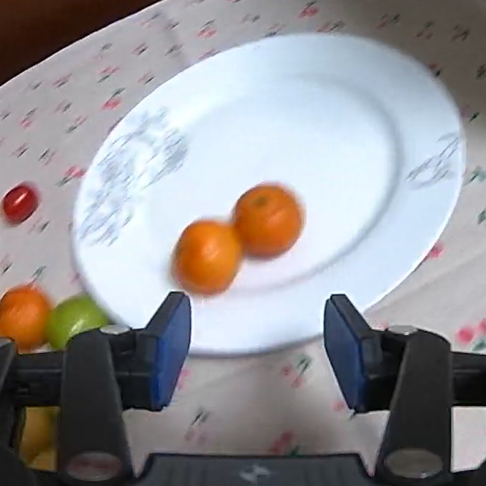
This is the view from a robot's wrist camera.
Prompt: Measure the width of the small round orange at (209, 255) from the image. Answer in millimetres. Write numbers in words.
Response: twenty-nine millimetres

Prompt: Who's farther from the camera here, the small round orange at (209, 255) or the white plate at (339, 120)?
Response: the white plate

